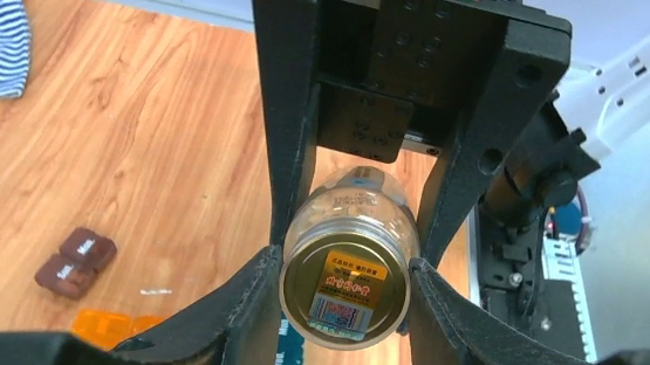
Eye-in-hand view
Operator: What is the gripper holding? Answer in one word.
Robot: Jar
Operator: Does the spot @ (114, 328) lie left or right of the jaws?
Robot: Left.
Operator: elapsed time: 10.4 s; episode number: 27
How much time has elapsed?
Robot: 10.4 seconds
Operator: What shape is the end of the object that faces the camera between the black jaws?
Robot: It is round, like a flat disc.
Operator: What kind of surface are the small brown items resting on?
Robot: They are resting on a light brown surface with a wood grain pattern.
